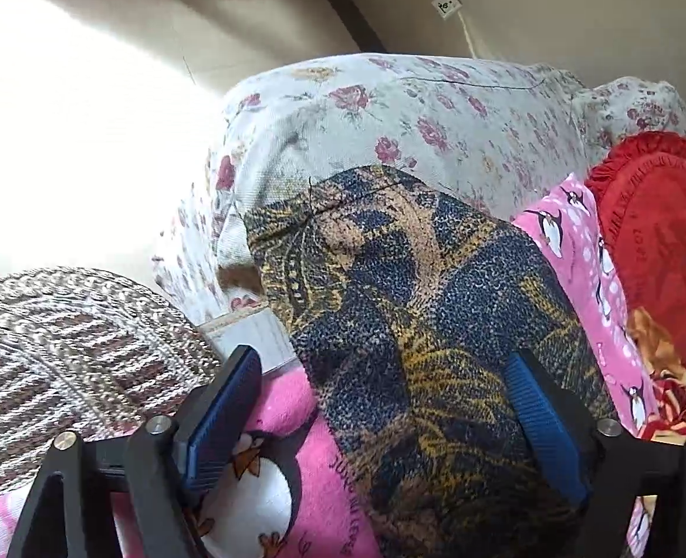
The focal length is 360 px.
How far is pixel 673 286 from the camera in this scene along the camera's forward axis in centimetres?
39.7

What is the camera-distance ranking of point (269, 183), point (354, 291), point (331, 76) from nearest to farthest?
point (354, 291) → point (269, 183) → point (331, 76)

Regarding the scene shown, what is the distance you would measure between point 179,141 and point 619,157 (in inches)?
32.01

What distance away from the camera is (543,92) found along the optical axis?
17.39 inches

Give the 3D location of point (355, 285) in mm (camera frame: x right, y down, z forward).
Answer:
(4, 2, 118)

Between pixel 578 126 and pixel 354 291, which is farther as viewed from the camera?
pixel 578 126

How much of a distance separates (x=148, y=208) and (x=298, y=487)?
1.958 feet

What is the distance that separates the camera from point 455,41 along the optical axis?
0.893 metres

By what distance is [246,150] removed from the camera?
0.580ft

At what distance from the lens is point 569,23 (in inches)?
25.21

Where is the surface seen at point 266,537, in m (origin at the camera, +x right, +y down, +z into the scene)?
(-0.024, 0.073, 0.082)

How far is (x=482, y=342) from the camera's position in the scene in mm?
114

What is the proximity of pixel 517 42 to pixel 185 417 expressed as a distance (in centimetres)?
111.2

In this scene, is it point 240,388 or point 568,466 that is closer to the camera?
point 568,466

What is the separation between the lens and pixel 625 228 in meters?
0.417

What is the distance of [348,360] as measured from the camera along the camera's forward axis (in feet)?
0.341

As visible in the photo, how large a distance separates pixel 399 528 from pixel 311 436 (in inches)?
1.53

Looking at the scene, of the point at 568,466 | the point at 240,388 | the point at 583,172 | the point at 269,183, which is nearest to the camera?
the point at 568,466

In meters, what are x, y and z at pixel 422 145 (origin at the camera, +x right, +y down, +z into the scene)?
(0.047, -0.081, 0.206)

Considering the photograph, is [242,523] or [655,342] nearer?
[242,523]

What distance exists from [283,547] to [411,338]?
0.248ft

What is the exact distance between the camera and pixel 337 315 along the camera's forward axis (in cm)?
11.1

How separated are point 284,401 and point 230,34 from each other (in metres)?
0.934
